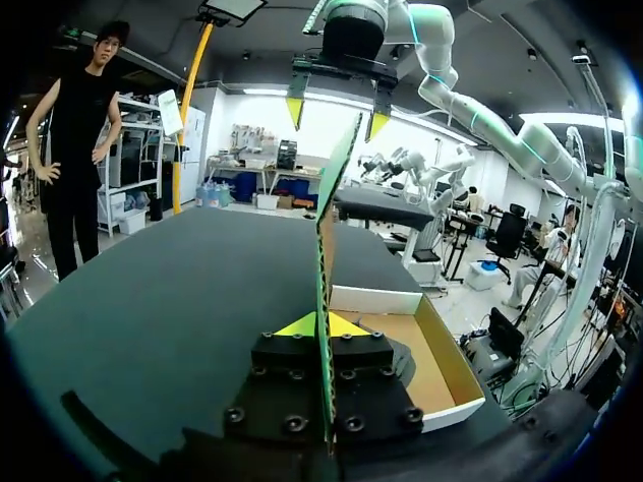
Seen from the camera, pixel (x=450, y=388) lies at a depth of 0.16 meters.
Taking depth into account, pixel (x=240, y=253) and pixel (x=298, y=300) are 0.18 meters apart.
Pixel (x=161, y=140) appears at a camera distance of 2.49 meters.
